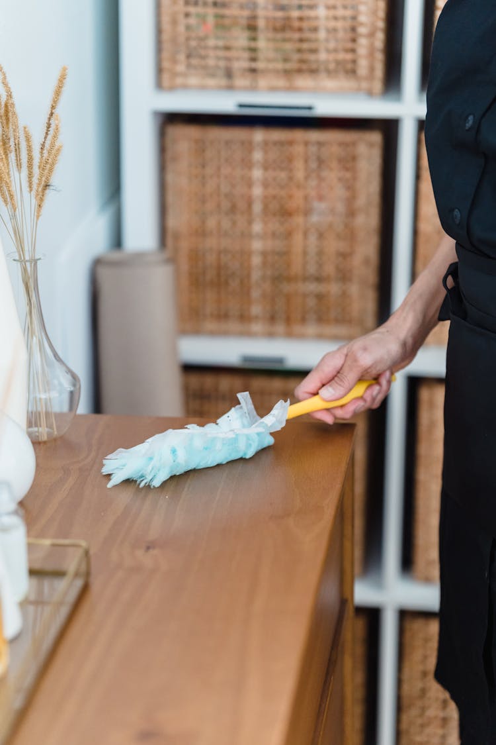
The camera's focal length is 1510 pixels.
Operator: Judge whether point (202,362) lies more than 3.5 feet away from the camera. (yes/no)
Robot: Yes
Operator: Depth to the beige cylindrical object located at (137,334), please. Tell me briefly.
Robot: About 6.9 feet from the camera.
Operator: Tell me how far into the scene the clear glass vase located at (45,367) sits, measured from the camera. Tell me briefly.
Robot: Its depth is about 5.4 feet.
Operator: I'm checking: the wicker basket located at (274,228) further than 20 feet from the camera? (yes/no)
Robot: No
Operator: Any idea how far the beige cylindrical object located at (137,334) is from the wicker basket located at (274,228)? Tell me briefly.
Robot: approx 0.9 feet
